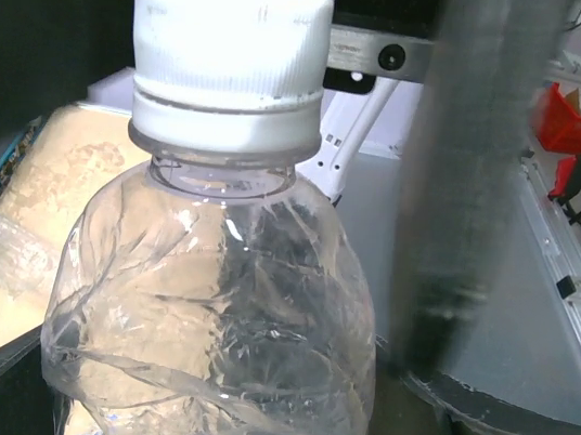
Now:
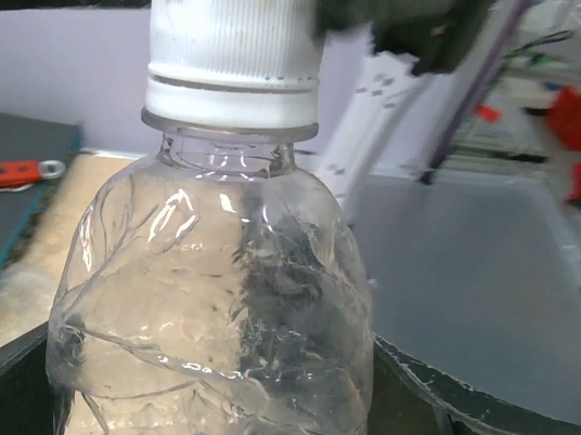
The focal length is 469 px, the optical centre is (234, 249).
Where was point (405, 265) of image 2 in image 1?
[388, 246]
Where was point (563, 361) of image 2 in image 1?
[532, 352]
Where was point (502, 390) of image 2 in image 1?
[473, 375]
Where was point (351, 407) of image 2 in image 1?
moved
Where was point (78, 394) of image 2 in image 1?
moved
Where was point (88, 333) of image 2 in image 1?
moved
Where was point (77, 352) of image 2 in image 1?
moved
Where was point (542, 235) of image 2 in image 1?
[523, 227]
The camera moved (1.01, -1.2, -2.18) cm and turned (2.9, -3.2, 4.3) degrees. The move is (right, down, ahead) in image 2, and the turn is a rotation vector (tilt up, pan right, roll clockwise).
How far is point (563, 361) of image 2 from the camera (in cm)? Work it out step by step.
In image 1: (532, 352)
Lens distortion: small
Without the rotation = (532, 352) rotated by (-2.9, 3.2, -4.3) degrees = (582, 357)
Shift in x = 582 - 563 = 19 px
Pixels from centre = 582 - 234 = 348 px
Depth = (focal length · move right - pixels from centre · move ahead) / shift = (469 · 1.01 - 348 · (-2.18)) / 19 = (473.69 - (-758.64)) / 19 = 1232.33 / 19 = 64.9 cm
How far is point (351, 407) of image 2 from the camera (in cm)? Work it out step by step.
In image 1: it moved, so can't triangulate
Depth by eye ≈ 10.8 cm
